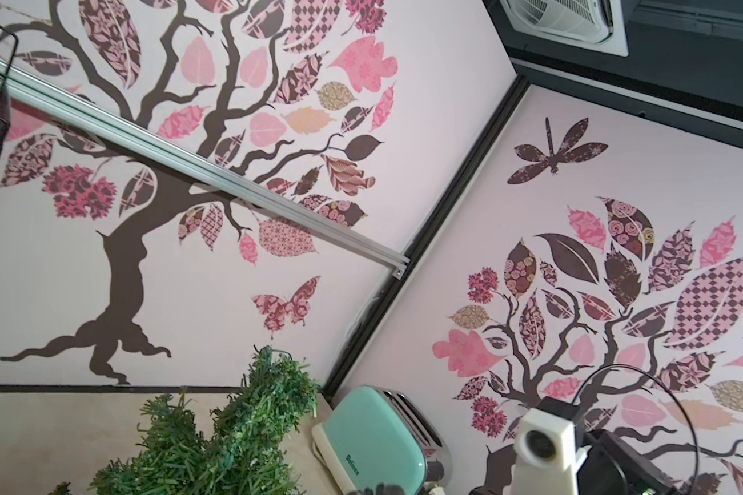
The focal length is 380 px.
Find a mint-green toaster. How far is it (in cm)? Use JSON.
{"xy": [376, 443], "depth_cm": 79.9}
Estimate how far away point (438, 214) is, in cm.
103.9
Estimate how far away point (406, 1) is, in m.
0.68
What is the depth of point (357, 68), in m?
0.69
